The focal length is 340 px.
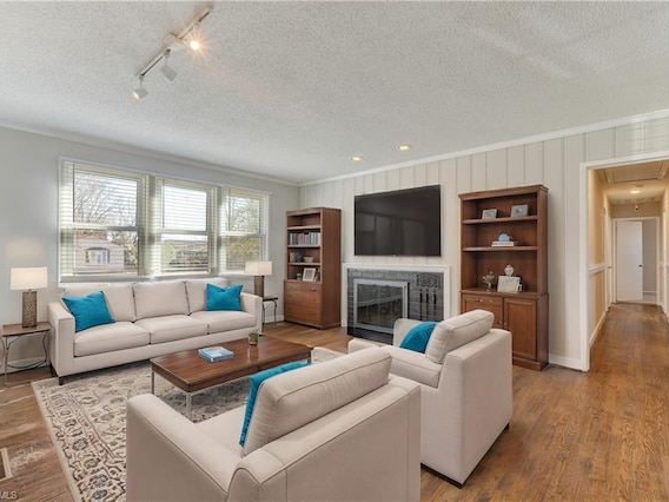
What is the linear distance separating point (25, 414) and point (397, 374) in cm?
289

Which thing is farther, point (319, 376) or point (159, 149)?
point (159, 149)

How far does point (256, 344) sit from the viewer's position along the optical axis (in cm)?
330

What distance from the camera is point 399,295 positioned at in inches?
198

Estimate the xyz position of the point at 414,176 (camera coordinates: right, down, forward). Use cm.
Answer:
(118, -110, 503)

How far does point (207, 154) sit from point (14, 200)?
2112mm

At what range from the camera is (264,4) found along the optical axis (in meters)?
1.86

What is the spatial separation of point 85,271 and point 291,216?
10.5 feet

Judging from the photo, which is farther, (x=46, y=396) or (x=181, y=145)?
(x=181, y=145)

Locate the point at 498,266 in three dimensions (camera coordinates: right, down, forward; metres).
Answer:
(2.07, 0.20, 4.25)

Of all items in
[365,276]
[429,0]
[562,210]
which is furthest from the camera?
[365,276]

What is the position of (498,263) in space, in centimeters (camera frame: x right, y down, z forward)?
(207, 16, 426)

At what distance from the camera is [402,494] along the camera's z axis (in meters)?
1.39

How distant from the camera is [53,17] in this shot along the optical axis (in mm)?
2022

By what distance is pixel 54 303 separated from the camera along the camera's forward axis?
3850mm

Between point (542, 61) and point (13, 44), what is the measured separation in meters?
3.54

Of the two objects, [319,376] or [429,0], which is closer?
[319,376]

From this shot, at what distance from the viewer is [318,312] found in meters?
5.61

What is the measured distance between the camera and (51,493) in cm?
185

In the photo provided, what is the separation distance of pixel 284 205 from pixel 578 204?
15.0 feet

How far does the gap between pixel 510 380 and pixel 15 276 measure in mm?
4525

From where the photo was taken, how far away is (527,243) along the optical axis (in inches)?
157

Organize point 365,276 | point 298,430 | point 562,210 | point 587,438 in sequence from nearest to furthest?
1. point 298,430
2. point 587,438
3. point 562,210
4. point 365,276
